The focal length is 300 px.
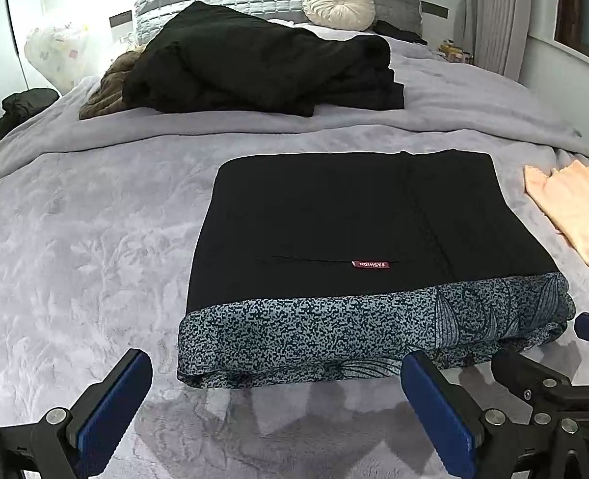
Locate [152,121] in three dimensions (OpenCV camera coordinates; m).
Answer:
(-0.218, -0.190, 0.414)

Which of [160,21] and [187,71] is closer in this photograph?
[187,71]

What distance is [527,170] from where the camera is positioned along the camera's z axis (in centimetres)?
32.9

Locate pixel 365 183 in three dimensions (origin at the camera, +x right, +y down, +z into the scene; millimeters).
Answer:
(58, -46, 243)

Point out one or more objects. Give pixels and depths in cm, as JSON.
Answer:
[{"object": "pants", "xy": [362, 234], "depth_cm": 19.8}, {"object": "bed", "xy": [28, 273], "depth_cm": 21.5}]

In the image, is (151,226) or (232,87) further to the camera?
(232,87)

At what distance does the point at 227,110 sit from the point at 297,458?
1.439ft

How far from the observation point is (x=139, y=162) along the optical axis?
34.9 cm

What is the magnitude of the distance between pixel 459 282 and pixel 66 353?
0.27 meters

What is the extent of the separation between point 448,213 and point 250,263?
0.15 meters

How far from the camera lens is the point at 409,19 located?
4.411 ft

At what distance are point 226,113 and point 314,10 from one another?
1.23 metres

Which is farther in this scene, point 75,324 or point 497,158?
point 497,158

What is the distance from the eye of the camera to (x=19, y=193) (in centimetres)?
31.7

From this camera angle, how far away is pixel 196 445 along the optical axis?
0.13 meters

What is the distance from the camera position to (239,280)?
0.17 m

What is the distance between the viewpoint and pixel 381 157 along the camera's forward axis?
0.891 ft

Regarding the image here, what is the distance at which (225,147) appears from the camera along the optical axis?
363mm
